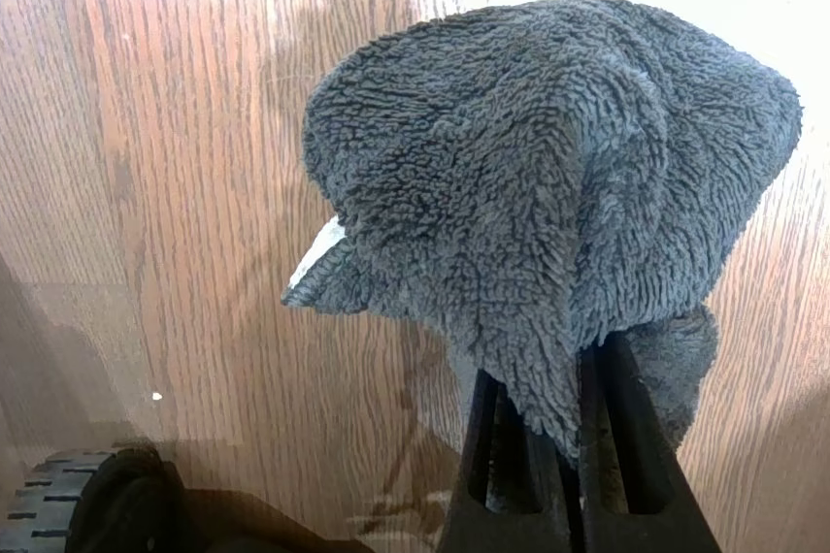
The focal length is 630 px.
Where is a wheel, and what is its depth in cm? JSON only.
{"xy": [90, 511], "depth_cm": 46.2}
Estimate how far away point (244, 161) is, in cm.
44.5
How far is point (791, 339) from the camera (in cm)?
52.6
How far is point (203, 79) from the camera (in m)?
0.421
